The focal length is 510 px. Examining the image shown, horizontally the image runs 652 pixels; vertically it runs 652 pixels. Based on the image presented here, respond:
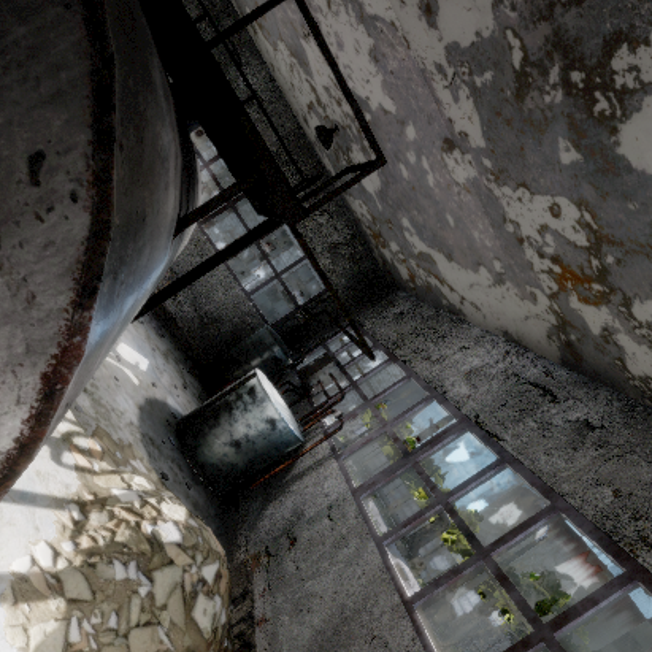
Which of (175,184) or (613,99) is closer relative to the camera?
(175,184)

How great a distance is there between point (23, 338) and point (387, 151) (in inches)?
395

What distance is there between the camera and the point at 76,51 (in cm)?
123

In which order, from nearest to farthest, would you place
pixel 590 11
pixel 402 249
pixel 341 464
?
1. pixel 590 11
2. pixel 341 464
3. pixel 402 249

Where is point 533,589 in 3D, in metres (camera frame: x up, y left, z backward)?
(-21.18, -16.63, -39.02)

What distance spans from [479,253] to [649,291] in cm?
379

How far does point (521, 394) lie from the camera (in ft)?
28.7

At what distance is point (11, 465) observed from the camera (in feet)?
4.61

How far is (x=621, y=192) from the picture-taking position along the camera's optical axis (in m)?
5.25

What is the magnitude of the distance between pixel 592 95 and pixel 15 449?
17.8 ft

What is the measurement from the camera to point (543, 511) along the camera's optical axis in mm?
6462

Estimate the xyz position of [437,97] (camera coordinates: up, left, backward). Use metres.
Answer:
(3.20, -1.58, -7.53)

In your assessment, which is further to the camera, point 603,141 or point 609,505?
point 609,505

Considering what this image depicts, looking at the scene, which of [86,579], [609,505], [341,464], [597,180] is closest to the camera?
[86,579]

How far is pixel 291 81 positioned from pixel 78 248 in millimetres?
14203

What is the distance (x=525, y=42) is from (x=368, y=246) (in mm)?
11908

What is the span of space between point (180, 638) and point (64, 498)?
213 centimetres

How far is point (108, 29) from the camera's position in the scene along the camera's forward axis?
1.26m

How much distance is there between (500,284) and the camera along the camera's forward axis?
9.23 m

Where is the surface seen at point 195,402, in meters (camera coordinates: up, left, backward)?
(-2.14, 3.55, -13.71)

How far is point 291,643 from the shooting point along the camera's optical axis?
22.0 ft

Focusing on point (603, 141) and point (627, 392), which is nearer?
point (603, 141)

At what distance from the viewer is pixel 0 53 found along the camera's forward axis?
120 centimetres
